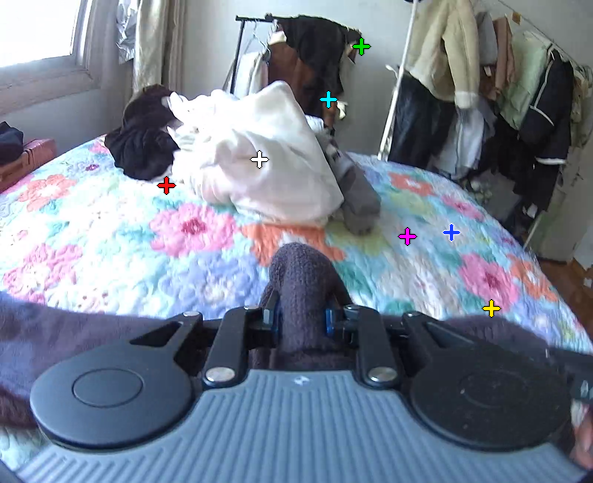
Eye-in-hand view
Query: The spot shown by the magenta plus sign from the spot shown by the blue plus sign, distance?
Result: The spot shown by the magenta plus sign and the spot shown by the blue plus sign sit about 14.9 cm from each other.
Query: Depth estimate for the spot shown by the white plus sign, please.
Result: In this image, the depth of the spot shown by the white plus sign is roughly 38.1 cm.
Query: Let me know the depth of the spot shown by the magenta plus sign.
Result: Measured from the camera, the spot shown by the magenta plus sign is 55.4 cm away.
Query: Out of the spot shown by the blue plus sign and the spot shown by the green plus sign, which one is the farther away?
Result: Between the spot shown by the green plus sign and the spot shown by the blue plus sign, the one that lies farther from the camera is the spot shown by the green plus sign.
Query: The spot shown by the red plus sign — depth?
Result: The range from the camera to the spot shown by the red plus sign is 55.9 cm.
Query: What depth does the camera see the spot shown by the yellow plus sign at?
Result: From the lens, the spot shown by the yellow plus sign is about 39.8 cm away.
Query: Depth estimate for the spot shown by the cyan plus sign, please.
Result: The depth of the spot shown by the cyan plus sign is 116.5 cm.
